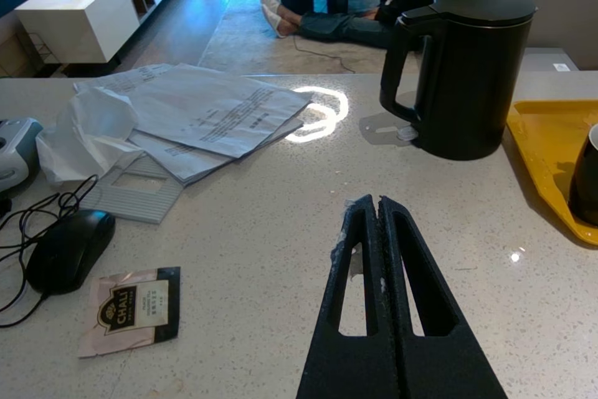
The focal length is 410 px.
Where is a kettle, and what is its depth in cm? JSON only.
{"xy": [472, 32], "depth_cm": 45.1}
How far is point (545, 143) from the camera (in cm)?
58.8
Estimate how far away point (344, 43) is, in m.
2.74
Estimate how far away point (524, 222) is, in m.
0.49
